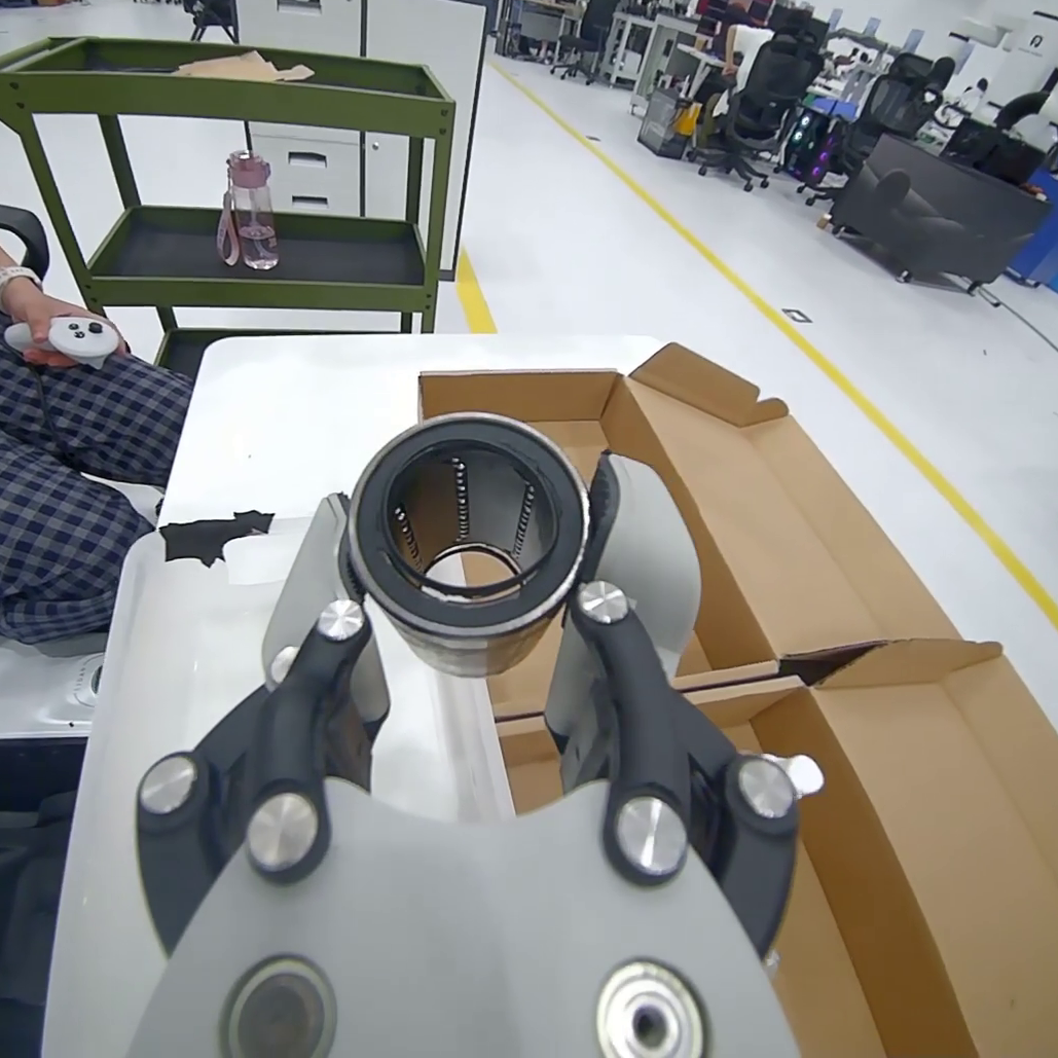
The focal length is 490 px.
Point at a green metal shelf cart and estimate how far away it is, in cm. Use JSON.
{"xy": [160, 260], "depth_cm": 100.6}
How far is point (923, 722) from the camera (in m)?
0.348
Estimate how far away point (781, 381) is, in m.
1.891
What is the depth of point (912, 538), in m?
1.419
